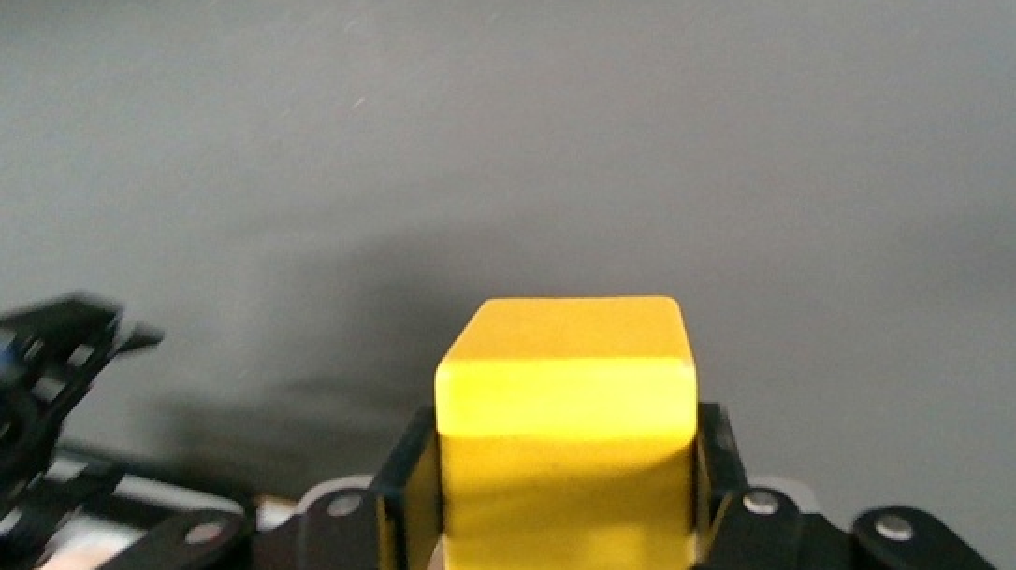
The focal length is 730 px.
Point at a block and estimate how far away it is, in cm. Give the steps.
Pixel: (567, 397)
Opposite edges: (443, 451), (691, 447)
Apparent size = sqrt((691 - 443)^2 + (451 - 447)^2) = 248 px
True size ≈ 4.8 cm
Distance from the camera = focal length * true size / apparent size = 730 * 4.8 / 248 = 14.1 cm
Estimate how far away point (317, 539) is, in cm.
10.7
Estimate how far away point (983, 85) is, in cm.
48.3
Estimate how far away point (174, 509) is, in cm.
46.6
